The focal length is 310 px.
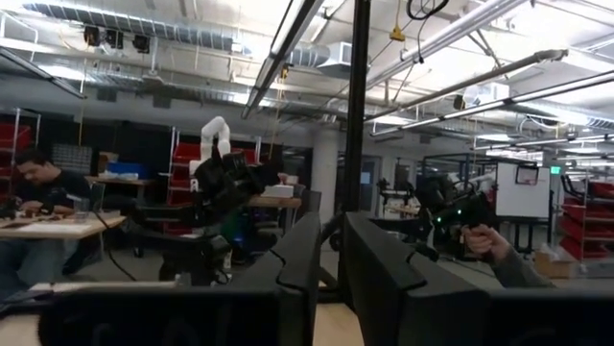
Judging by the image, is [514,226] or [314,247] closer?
[314,247]

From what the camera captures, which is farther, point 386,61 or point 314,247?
point 386,61

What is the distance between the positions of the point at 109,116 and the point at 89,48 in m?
0.90

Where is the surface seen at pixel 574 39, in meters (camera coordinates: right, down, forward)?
(2.824, -1.449, 3.275)

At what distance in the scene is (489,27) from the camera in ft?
10.73

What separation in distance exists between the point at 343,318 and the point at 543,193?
5147mm

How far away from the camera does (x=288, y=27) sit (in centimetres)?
262.3

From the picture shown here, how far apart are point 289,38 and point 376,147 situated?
3219 mm

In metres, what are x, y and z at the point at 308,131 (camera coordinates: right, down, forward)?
(-0.012, -0.776, 5.391)

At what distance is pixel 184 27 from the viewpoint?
3556 millimetres

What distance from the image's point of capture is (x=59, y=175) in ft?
7.85

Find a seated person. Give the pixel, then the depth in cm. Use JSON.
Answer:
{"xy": [35, 187], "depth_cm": 230.6}

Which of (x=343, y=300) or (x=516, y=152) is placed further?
(x=516, y=152)

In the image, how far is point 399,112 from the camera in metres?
5.35

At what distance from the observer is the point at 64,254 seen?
7.446 ft

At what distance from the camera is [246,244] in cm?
276.5

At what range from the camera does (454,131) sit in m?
5.62

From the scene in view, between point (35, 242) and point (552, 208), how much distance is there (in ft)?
20.61
